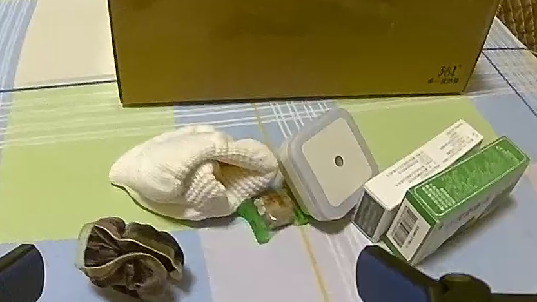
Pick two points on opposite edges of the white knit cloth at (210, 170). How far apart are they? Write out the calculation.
Actual size ≈ 11.6 cm
Endpoints: (113, 184), (277, 161)
Apparent size = √((277 - 113)² + (184 - 161)²) = 166 px
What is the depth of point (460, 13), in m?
0.361
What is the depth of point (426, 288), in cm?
9.5
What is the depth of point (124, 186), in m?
0.336
